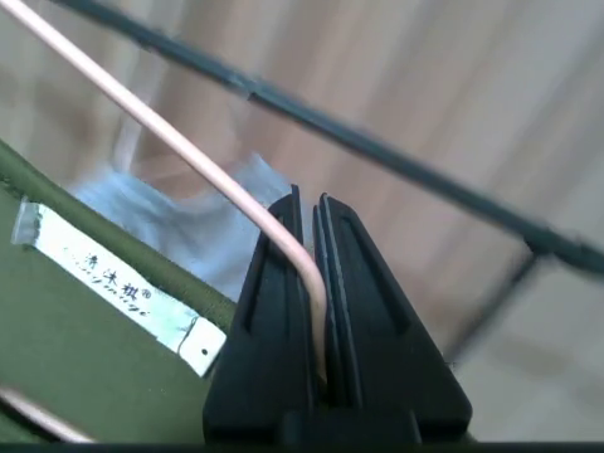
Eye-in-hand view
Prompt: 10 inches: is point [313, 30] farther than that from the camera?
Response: yes

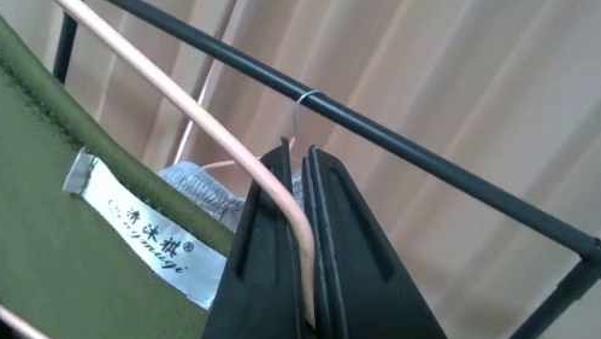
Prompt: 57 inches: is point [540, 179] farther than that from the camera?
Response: no

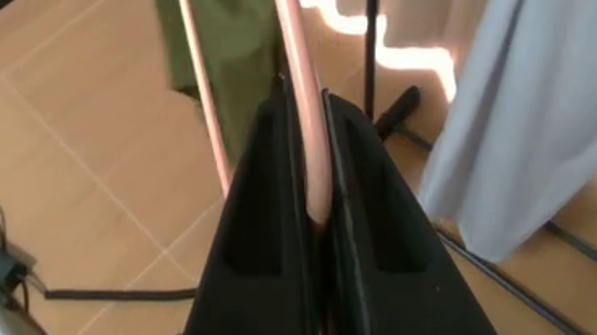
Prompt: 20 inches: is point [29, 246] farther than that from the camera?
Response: yes

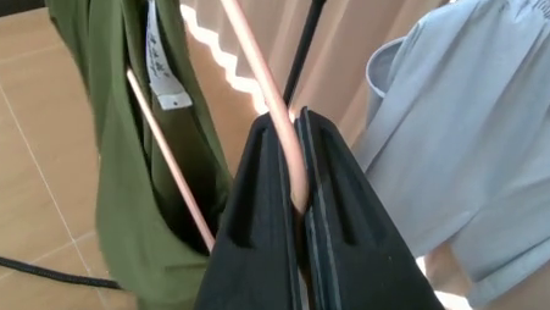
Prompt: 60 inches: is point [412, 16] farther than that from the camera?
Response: no

